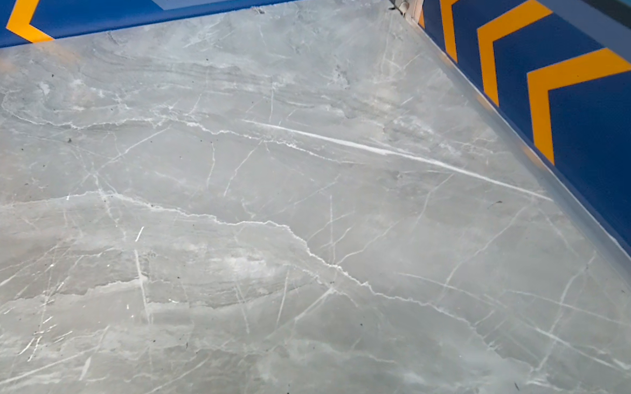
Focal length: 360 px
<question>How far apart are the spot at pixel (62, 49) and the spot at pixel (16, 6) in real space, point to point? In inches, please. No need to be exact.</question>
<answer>4 in</answer>
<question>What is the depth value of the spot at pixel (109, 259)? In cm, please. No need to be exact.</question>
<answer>22 cm</answer>
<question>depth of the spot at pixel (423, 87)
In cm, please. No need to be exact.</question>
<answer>34 cm</answer>
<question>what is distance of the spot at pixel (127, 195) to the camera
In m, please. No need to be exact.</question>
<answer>0.25 m</answer>
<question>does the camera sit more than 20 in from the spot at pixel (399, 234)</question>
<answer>nope</answer>
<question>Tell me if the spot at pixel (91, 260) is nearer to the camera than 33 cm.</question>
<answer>yep</answer>
